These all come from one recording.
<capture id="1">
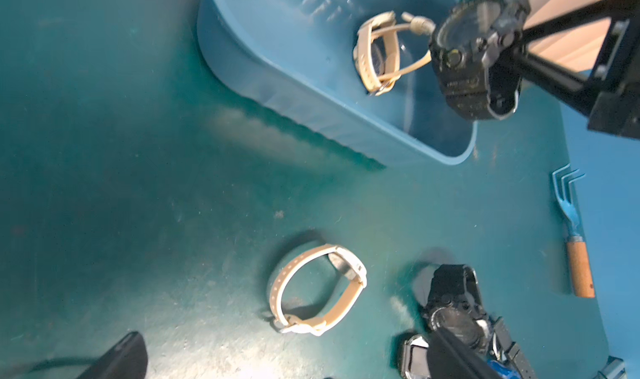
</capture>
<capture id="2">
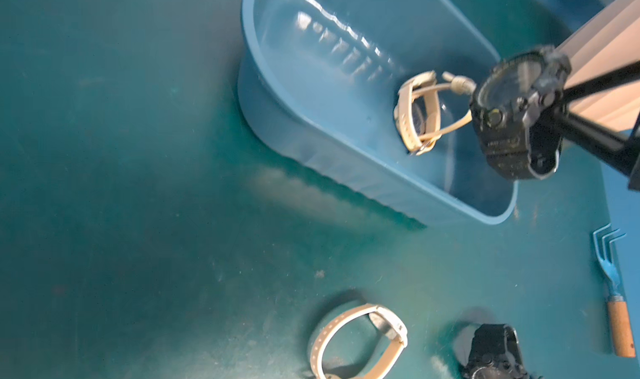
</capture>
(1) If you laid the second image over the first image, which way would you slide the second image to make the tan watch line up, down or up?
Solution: up
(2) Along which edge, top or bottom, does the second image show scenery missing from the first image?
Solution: top
